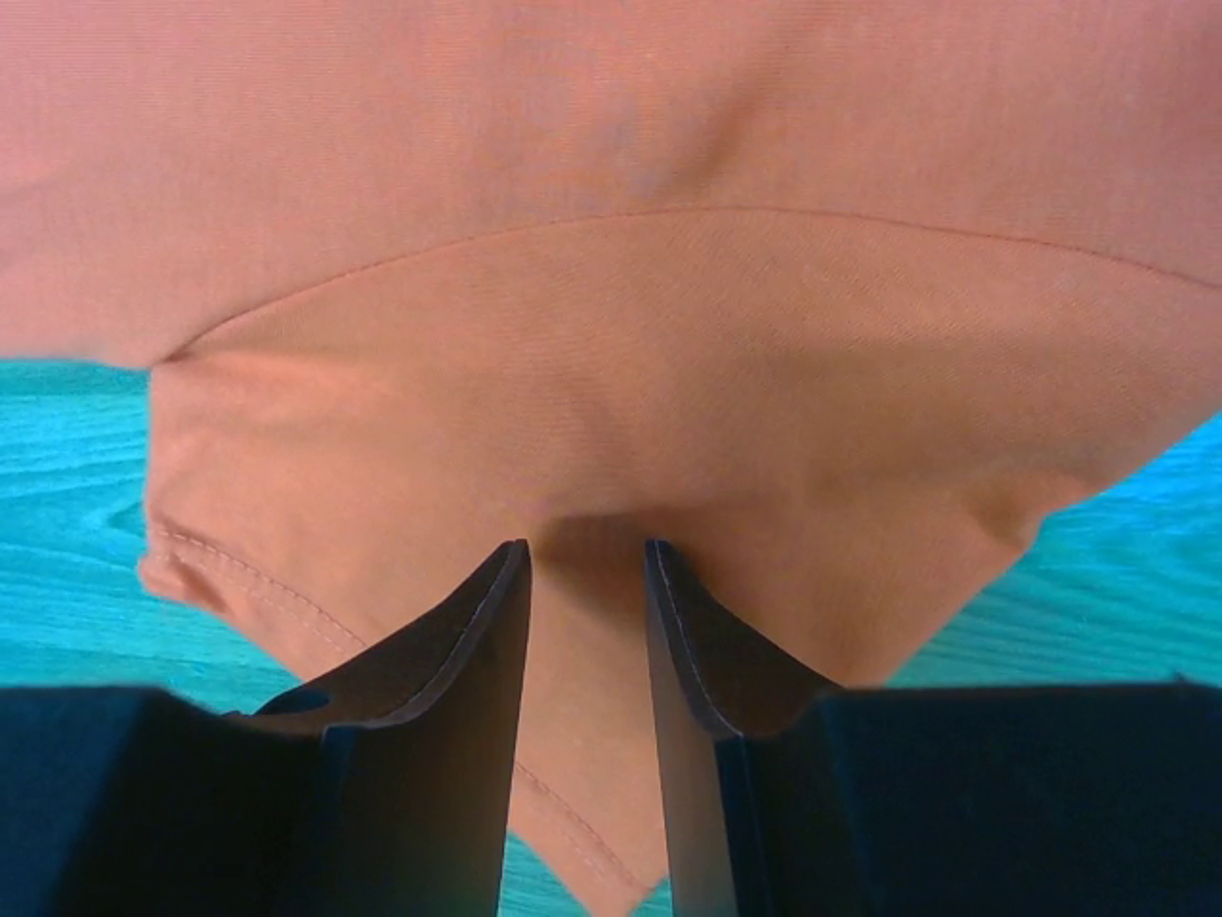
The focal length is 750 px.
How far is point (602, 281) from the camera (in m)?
0.131
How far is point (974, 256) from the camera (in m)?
0.114
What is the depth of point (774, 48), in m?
0.108
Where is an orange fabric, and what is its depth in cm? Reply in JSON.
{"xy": [808, 291], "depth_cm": 12.3}
